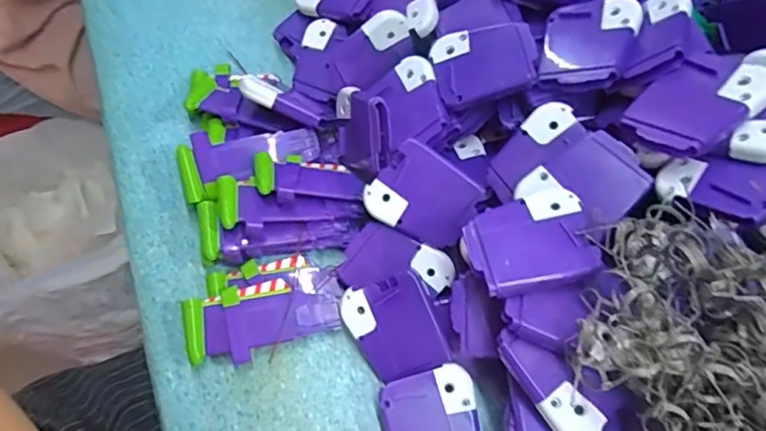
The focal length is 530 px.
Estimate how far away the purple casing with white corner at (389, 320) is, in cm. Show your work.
Opposite edges: (353, 338), (448, 307)
Real size ~ 5.8 cm
Apparent size = sqrt((448 - 353)**2 + (338 - 307)**2) = 100 px
Depth = focal length * real size / apparent size = 530 * 5.8 / 100 = 30.7 cm
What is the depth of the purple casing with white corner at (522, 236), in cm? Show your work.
Opposite edges: (464, 259), (600, 214)
Real size ~ 7.2 cm
Apparent size = sqrt((600 - 464)**2 + (259 - 214)**2) = 143 px
Depth = focal length * real size / apparent size = 530 * 7.2 / 143 = 26.7 cm
